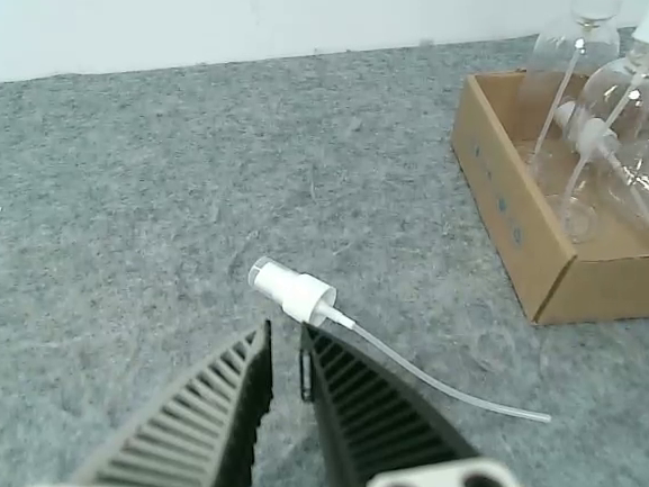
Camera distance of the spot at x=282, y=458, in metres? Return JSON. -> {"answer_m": 0.221}
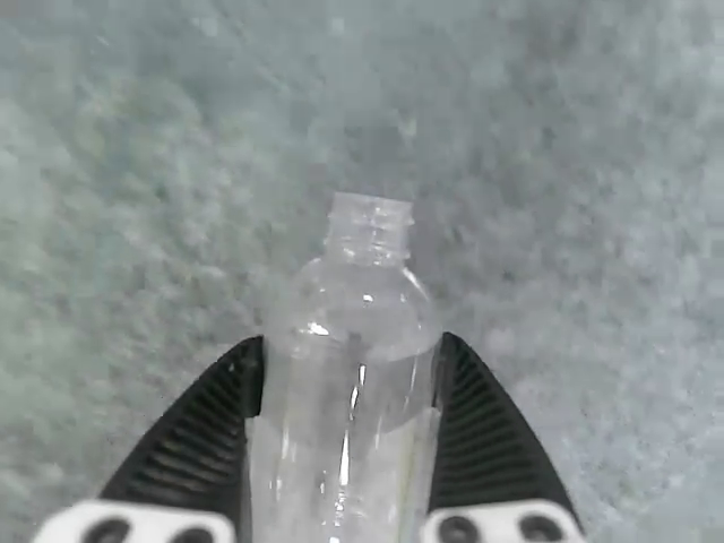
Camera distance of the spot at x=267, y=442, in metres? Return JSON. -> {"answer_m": 0.139}
